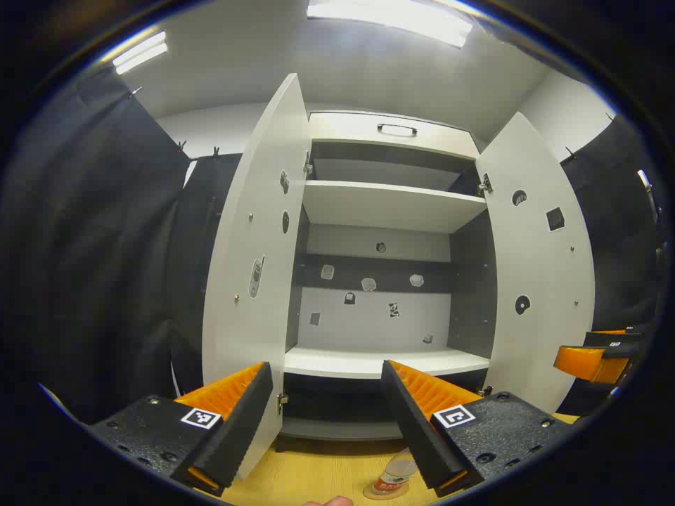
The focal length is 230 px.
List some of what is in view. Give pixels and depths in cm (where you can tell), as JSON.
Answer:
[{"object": "handle", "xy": [396, 129], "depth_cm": 53.4}, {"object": "small clear bottle", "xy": [396, 472]}]

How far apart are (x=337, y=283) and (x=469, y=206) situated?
471 mm

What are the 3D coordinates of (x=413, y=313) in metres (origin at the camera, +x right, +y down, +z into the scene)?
(0.247, 0.223, 0.679)

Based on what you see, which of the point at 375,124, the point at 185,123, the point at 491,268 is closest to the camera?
the point at 491,268

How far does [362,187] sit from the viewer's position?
0.505 meters

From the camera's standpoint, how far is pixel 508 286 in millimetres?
386

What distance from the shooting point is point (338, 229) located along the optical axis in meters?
0.753

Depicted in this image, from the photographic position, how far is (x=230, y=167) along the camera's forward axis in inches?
40.06

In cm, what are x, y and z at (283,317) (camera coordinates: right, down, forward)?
(-9.4, 12.8, 37.0)

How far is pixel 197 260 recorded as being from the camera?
86.2cm

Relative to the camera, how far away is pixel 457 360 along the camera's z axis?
44.7cm

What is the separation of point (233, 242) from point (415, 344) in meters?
0.679

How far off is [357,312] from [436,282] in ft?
0.946

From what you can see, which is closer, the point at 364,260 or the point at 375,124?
the point at 375,124

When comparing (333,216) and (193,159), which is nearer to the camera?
(333,216)

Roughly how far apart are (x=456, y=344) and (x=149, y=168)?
1.366 meters

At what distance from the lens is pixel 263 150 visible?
0.243 metres

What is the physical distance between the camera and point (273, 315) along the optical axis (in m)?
0.318
